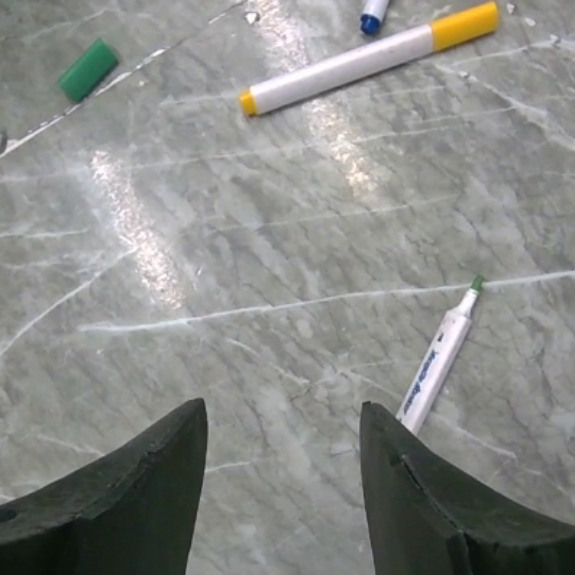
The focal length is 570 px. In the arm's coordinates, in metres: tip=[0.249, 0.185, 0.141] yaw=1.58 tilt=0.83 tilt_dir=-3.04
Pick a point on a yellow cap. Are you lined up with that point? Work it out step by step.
Yellow cap: pixel (452, 29)
Spot straight below the gripper: (317, 370)
Gap right in the image ≈ 0.061 m
Gap up in the image ≈ 0.156 m
Image right, in the arm's axes = (cos(yaw), sin(yaw)) = (cos(1.58), sin(1.58)) = (-0.009, 1.000)
Image up, in the arm's axes = (-sin(yaw), cos(yaw)) = (-1.000, -0.009)
Move = gap right · image right + gap up · image up = 0.061 · (-0.009, 1.000) + 0.156 · (-1.000, -0.009) = (-0.157, 0.060) m
New position = tip + move = (0.249, 0.185) + (-0.157, 0.060) = (0.092, 0.245) m
Length of the move = √((-0.157)² + 0.060²) = 0.168 m
Lined up (within 0.02 m)? 0.168 ≥ 0.02, so no
